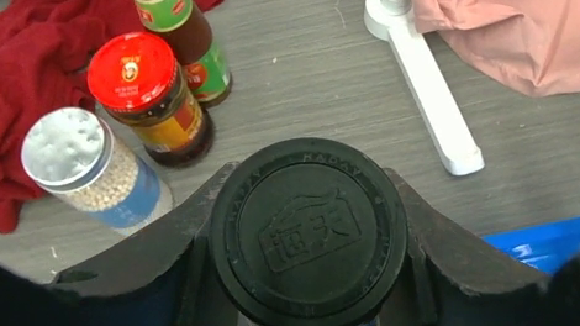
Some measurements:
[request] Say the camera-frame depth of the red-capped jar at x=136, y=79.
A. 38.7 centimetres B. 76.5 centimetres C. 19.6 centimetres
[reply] A.
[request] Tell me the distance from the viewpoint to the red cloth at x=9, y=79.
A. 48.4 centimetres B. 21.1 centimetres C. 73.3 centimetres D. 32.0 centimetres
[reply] A.
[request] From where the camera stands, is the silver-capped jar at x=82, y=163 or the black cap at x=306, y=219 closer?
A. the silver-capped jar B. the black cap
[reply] B.
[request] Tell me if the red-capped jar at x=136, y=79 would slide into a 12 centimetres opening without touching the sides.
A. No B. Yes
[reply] B.
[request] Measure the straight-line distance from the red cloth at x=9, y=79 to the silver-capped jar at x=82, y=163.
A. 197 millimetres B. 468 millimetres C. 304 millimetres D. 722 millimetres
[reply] A.
